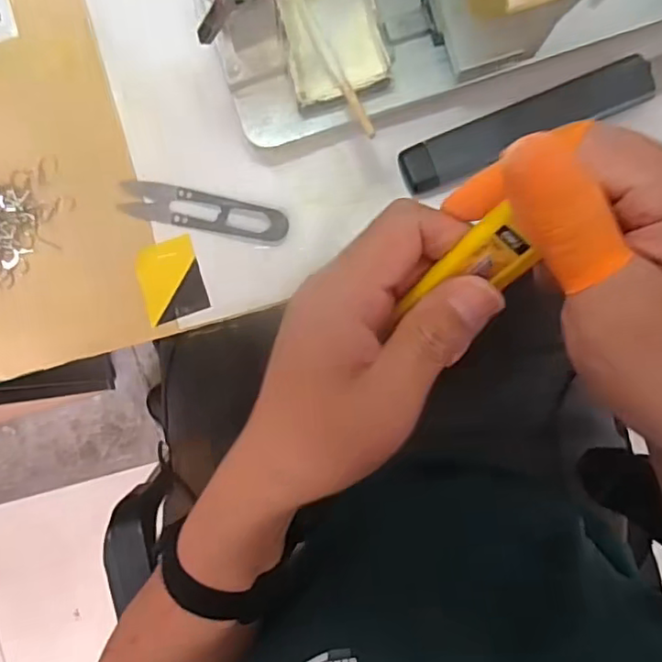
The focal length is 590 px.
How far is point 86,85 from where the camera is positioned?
0.35 m

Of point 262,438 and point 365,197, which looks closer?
point 262,438

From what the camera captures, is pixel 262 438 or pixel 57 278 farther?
pixel 57 278

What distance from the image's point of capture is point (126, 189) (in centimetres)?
35.3

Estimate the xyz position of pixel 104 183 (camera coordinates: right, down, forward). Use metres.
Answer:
(-0.137, -0.087, 0.353)

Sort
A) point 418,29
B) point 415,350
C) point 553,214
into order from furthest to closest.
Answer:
point 418,29 > point 415,350 > point 553,214

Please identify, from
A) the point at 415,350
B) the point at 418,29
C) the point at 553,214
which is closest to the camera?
the point at 553,214

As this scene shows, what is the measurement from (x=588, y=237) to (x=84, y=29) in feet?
1.04

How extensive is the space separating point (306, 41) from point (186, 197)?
0.11 m

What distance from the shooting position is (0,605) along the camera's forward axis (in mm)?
1112

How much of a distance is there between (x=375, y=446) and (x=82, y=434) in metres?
1.00

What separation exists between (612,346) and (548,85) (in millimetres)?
213

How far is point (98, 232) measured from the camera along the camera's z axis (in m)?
0.35

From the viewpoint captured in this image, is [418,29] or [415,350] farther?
[418,29]

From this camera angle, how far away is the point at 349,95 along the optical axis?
0.32m

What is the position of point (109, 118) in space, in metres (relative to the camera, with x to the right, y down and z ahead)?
(-0.133, -0.125, 0.355)

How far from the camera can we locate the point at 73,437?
1.09m

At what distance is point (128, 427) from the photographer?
3.627 feet

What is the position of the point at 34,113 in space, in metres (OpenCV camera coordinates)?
(-0.182, -0.131, 0.359)

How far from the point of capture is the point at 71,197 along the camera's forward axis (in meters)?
0.36

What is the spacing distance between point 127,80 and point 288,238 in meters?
0.13

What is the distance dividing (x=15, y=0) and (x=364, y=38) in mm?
215

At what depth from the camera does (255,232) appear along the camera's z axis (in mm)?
352
